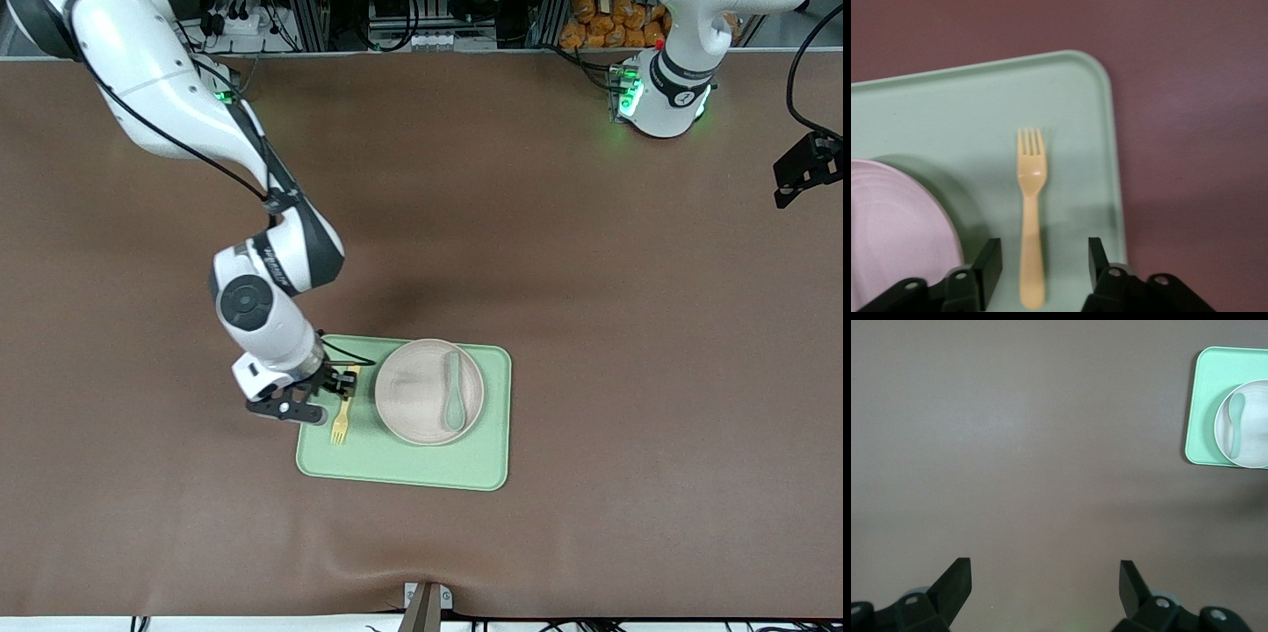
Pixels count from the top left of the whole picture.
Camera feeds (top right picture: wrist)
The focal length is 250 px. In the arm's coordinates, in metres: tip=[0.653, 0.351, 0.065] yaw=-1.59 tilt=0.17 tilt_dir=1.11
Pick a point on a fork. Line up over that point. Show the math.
Fork: pixel (1031, 189)
Going straight down, the gripper lands at: (1057, 223)
Gap right in the image ≈ -0.020 m
Gap up in the image ≈ 0.031 m
Image right, in the arm's axes = (cos(yaw), sin(yaw)) = (cos(-1.59), sin(-1.59)) = (-0.019, -1.000)
Image up, in the arm's axes = (-sin(yaw), cos(yaw)) = (1.000, -0.019)
Move = gap right · image right + gap up · image up = -0.020 · (-0.019, -1.000) + 0.031 · (1.000, -0.019) = (0.031, 0.019) m
Target = tip + move = (0.653, 0.351) + (0.031, 0.019) = (0.684, 0.370) m
Length of the move = √(0.031² + 0.019²) = 0.036 m
Lined up before moving (within 0.02 m)? 0.036 ≥ 0.02, so no
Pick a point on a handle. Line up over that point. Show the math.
Handle: pixel (1031, 260)
Going straight down, the gripper lands at: (1057, 223)
Gap right in the image ≈ -0.021 m
Gap up in the image ≈ -0.030 m
Image right, in the arm's axes = (cos(yaw), sin(yaw)) = (cos(-1.59), sin(-1.59)) = (-0.019, -1.000)
Image up, in the arm's axes = (-sin(yaw), cos(yaw)) = (1.000, -0.019)
Move = gap right · image right + gap up · image up = -0.021 · (-0.019, -1.000) + (-0.030) · (1.000, -0.019) = (-0.030, 0.022) m
Target = tip + move = (0.653, 0.351) + (-0.030, 0.022) = (0.623, 0.373) m
Length of the move = √((-0.030)² + 0.022²) = 0.037 m
Lined up before moving (within 0.02 m)? 0.037 ≥ 0.02, so no
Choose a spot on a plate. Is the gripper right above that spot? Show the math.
Plate: pixel (896, 220)
Going straight down, the gripper lands at: (1057, 223)
Gap right in the image ≈ -0.153 m
Gap up in the image ≈ -0.002 m
Image right, in the arm's axes = (cos(yaw), sin(yaw)) = (cos(-1.59), sin(-1.59)) = (-0.019, -1.000)
Image up, in the arm's axes = (-sin(yaw), cos(yaw)) = (1.000, -0.019)
Move = gap right · image right + gap up · image up = -0.153 · (-0.019, -1.000) + (-0.002) · (1.000, -0.019) = (0.001, 0.153) m
Target = tip + move = (0.653, 0.351) + (0.001, 0.153) = (0.654, 0.504) m
Length of the move = √(0.001² + 0.153²) = 0.153 m
Lined up (within 0.02 m)? 0.153 ≥ 0.02, so no
